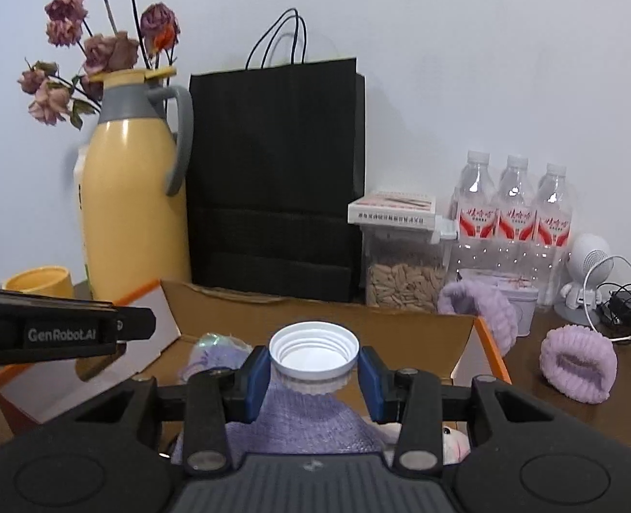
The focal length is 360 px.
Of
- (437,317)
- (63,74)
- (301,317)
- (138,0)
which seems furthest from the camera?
(63,74)

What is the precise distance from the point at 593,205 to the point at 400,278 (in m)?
0.362

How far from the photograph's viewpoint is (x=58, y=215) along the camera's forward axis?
73.8 cm

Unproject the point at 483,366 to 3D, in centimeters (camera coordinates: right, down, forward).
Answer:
(12.9, 8.3, 24.7)

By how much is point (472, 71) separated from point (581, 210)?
278mm

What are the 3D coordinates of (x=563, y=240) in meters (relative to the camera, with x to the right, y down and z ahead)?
(0.360, -0.026, 0.432)

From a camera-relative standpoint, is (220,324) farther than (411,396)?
Yes

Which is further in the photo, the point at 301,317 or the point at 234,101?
the point at 234,101

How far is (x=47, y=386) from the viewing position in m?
0.205

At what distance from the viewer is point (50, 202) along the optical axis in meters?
0.736

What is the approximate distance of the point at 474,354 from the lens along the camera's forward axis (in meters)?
0.275

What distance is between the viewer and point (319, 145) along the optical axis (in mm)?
432

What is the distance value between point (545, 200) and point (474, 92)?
191 mm

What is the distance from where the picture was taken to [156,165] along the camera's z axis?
1.221 feet

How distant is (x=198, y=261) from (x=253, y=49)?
0.360 metres

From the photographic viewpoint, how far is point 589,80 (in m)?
0.398

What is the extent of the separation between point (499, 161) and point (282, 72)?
337 millimetres

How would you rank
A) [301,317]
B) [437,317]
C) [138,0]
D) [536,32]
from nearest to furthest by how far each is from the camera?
[437,317] → [301,317] → [536,32] → [138,0]

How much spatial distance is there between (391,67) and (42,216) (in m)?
0.906

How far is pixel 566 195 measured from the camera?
0.428m

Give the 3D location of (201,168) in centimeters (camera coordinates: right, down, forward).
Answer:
(-16.6, -12.9, 49.7)

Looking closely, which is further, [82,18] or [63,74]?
[63,74]

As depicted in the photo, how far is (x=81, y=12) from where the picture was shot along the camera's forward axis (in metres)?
0.343
